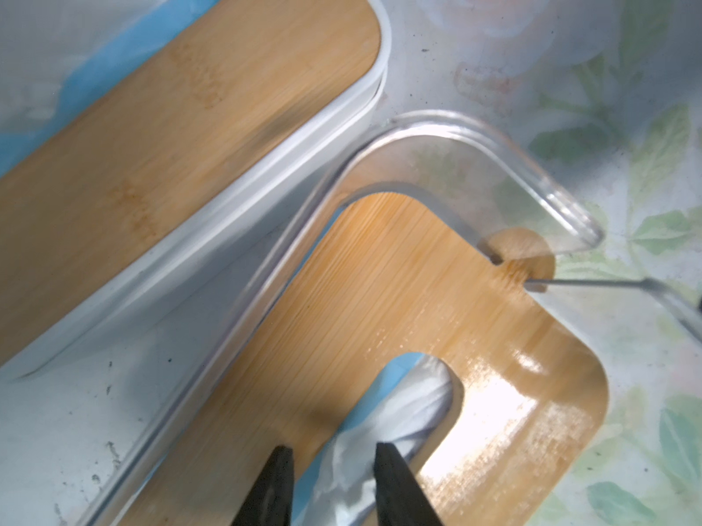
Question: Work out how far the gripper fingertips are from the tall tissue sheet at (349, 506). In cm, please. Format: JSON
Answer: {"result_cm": 2.2}

